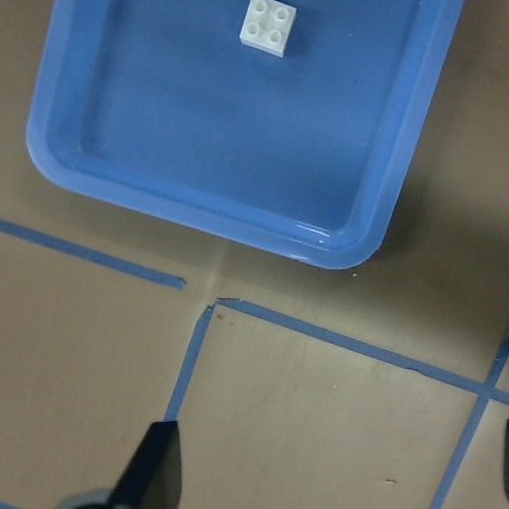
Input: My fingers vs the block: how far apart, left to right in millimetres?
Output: Left 37 mm.
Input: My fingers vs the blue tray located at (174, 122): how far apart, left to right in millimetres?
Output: Left 110 mm.
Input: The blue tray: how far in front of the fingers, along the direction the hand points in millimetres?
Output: 256 mm.
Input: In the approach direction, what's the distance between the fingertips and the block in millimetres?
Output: 235 mm.
